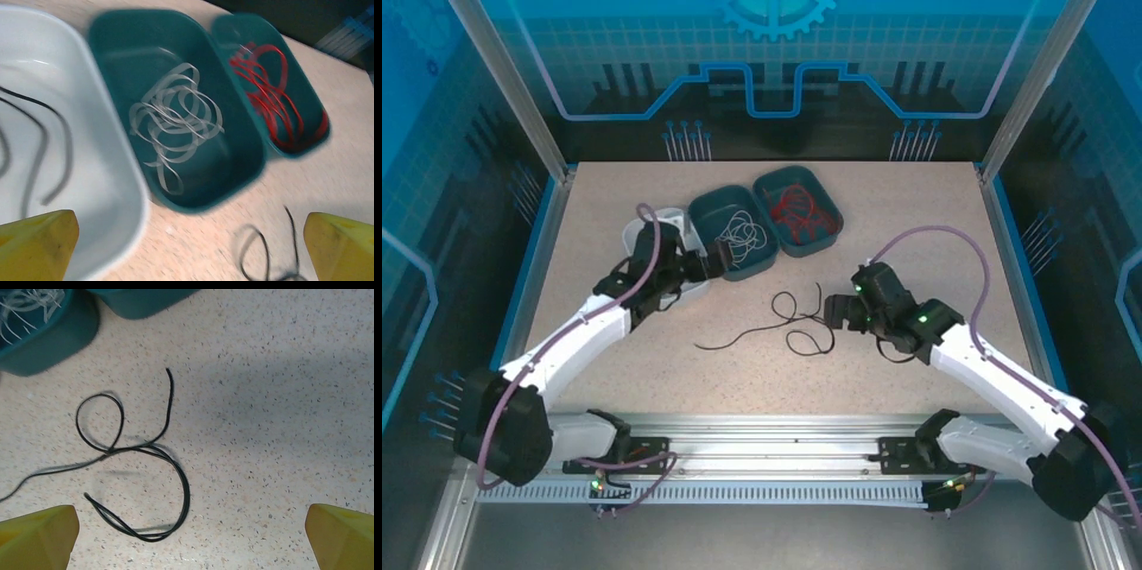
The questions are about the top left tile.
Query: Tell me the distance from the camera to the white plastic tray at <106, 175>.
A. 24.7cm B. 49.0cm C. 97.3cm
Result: A. 24.7cm
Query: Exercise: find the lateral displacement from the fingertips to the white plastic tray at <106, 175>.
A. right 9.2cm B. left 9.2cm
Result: B. left 9.2cm
